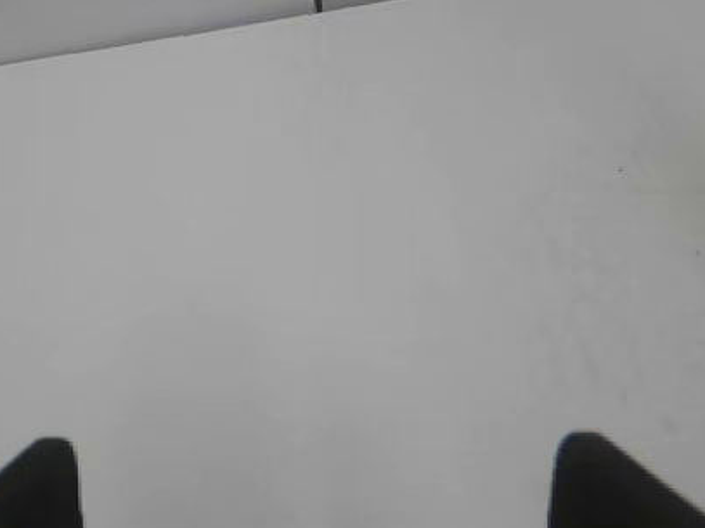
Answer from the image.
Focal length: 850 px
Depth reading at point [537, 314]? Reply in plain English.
It's about 16.2 inches away.

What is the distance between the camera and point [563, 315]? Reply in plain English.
16.1 inches or so.

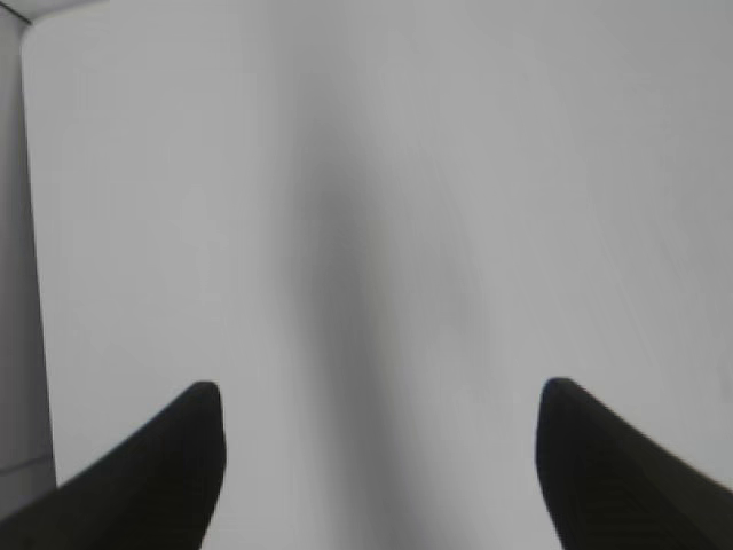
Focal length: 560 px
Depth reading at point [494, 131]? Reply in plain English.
It's about 14.0 inches away.

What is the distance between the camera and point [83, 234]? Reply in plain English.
16.3 inches or so.

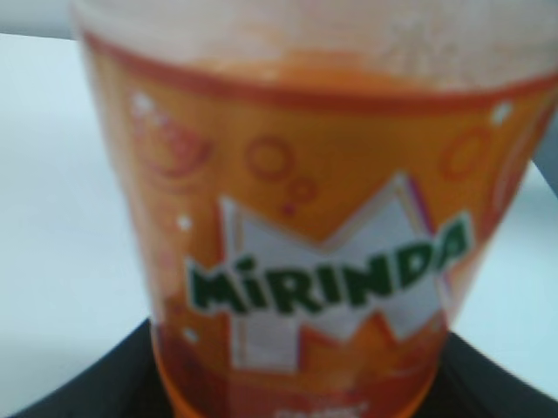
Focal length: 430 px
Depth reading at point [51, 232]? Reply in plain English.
It's about 9.0 inches away.

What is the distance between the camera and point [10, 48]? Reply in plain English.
12.7 inches or so.

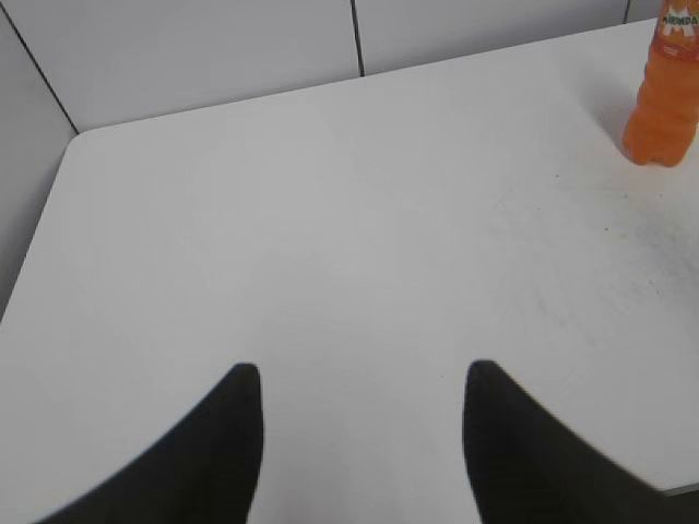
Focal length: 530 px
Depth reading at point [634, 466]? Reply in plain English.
It's about 11.8 inches away.

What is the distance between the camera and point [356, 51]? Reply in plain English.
23.7 inches or so.

